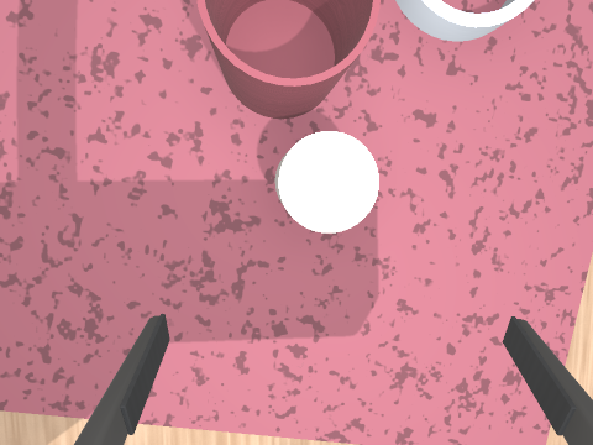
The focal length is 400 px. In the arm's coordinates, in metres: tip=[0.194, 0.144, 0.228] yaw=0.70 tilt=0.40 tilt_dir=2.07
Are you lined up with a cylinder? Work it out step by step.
Cylinder: pixel (328, 182)
Where the gripper would land: (299, 249)
Gap right in the image ≈ 0.008 m
Gap up in the image ≈ 0.044 m
Image right, in the arm's axes = (cos(yaw), sin(yaw)) = (cos(0.70), sin(0.70)) = (0.765, 0.644)
Image up, in the arm's axes = (-sin(yaw), cos(yaw)) = (-0.644, 0.765)
Move = gap right · image right + gap up · image up = 0.008 · (0.765, 0.644) + 0.044 · (-0.644, 0.765) = (-0.022, 0.039) m
Goal = tip + move = (0.194, 0.144) + (-0.022, 0.039) = (0.172, 0.183) m
Length of the move = √((-0.022)² + 0.039²) = 0.045 m
Lined up (within 0.02 m)? 0.045 ≥ 0.02, so no
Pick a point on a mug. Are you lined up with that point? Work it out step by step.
Mug: pixel (287, 48)
Where the gripper would land: (299, 249)
Gap right in the image ≈ -0.010 m
Gap up in the image ≈ 0.122 m
Image right, in the arm's axes = (cos(yaw), sin(yaw)) = (cos(0.70), sin(0.70)) = (0.765, 0.644)
Image up, in the arm's axes = (-sin(yaw), cos(yaw)) = (-0.644, 0.765)
Move = gap right · image right + gap up · image up = -0.010 · (0.765, 0.644) + 0.122 · (-0.644, 0.765) = (-0.086, 0.087) m
Goal = tip + move = (0.194, 0.144) + (-0.086, 0.087) = (0.108, 0.231) m
Length of the move = √((-0.086)² + 0.087²) = 0.122 m
Lined up (within 0.02 m)? 0.122 ≥ 0.02, so no
